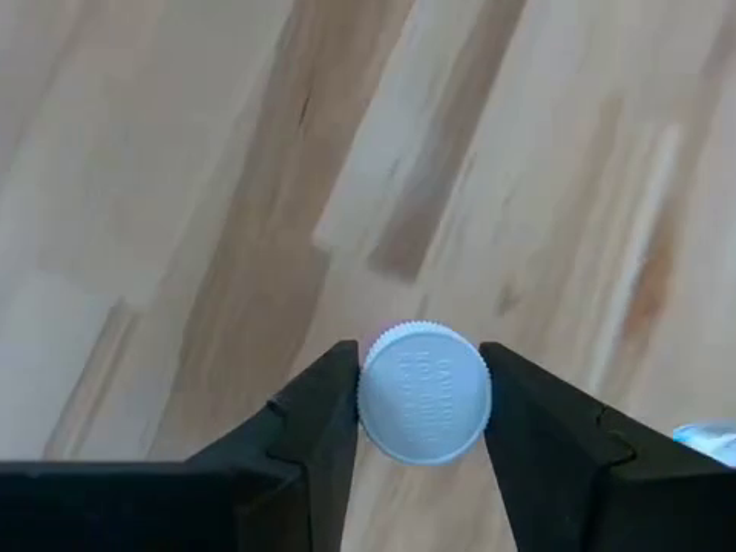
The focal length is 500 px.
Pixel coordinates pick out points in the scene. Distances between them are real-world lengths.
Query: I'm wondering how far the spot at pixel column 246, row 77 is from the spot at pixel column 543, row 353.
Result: About 16.3 centimeters.
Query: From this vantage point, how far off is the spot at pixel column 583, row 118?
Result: About 21.3 centimeters.
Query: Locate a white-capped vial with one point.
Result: column 420, row 391
